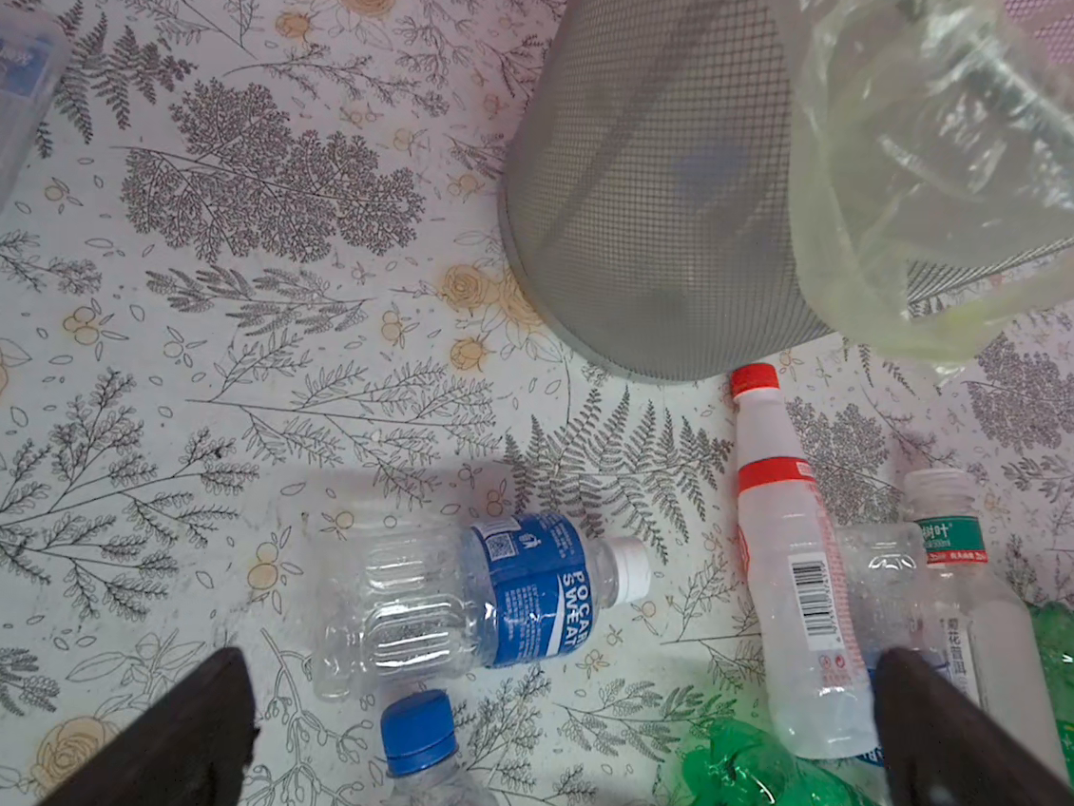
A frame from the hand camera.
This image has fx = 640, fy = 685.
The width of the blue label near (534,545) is 1.8 inches.
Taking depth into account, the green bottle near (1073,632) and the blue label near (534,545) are 14.8 inches apart.
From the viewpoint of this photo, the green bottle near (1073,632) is 16.4 inches away.
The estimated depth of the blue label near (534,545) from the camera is 11.8 inches.
